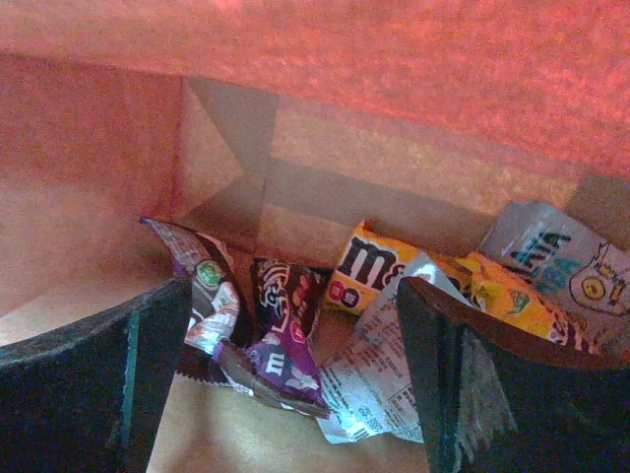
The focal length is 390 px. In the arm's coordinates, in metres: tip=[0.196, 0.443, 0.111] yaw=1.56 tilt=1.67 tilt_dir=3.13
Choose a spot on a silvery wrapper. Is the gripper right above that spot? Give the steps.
Silvery wrapper: at (572, 265)
Going straight down, the gripper lands at: (296, 337)
Error right in the picture ~ 0.150 m
Error up in the picture ~ 0.042 m
Picture right, in the arm's axes = (cos(yaw), sin(yaw)) = (cos(1.56), sin(1.56)) = (0.011, 1.000)
Picture up, in the arm's axes = (-sin(yaw), cos(yaw)) = (-1.000, 0.011)
Move = error right * picture right + error up * picture up = 0.150 * (0.011, 1.000) + 0.042 * (-1.000, 0.011) = (-0.040, 0.150) m
New position = tip + move = (0.196, 0.443) + (-0.040, 0.150) = (0.156, 0.593) m
Distance to move = sqrt((-0.040)**2 + 0.150**2) = 0.155 m
Lined up (within 0.02 m)? 0.155 >= 0.02, so no
